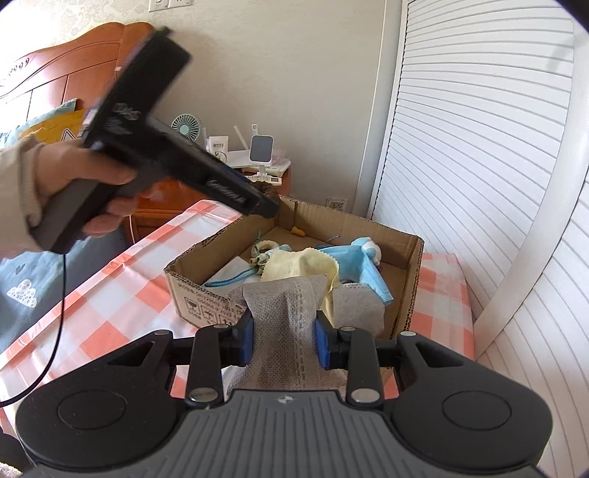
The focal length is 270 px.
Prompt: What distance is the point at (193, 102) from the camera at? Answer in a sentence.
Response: The range from the camera to the point at (193, 102) is 33.9 inches.

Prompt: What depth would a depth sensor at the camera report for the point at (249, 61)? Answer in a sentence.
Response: The point at (249, 61) is at a depth of 30.7 inches.

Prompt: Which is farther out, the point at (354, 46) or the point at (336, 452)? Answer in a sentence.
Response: Comparing the point at (354, 46) with the point at (336, 452), the object at greater depth is the point at (354, 46).

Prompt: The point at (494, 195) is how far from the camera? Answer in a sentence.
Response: In camera coordinates, the point at (494, 195) has a depth of 13.8 inches.

